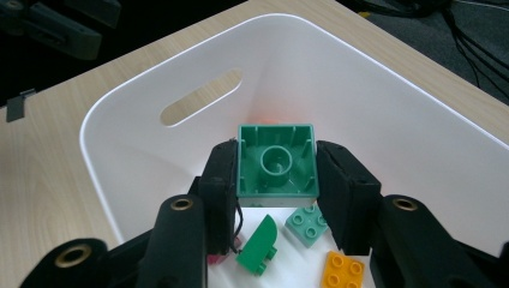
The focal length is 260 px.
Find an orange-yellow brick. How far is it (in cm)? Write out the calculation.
Location: (341, 268)
Edges: (323, 269), (363, 269)
Size in the image = 363 - 323 = 40 px
Real size ~ 3.4 cm
Distance from the camera = focal length * real size / size in the image = 260 * 3.4 / 40 = 22.1 cm
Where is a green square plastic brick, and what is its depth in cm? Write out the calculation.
Location: (276, 161)
Edges: (277, 125), (277, 207)
Size in the image = 207 - 125 = 82 px
Real size ~ 3.1 cm
Distance from the camera = focal length * real size / size in the image = 260 * 3.1 / 82 = 9.8 cm
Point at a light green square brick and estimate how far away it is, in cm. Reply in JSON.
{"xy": [306, 228], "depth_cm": 23.6}
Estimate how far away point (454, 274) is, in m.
0.05
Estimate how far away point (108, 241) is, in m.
0.27
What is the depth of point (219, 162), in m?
0.08
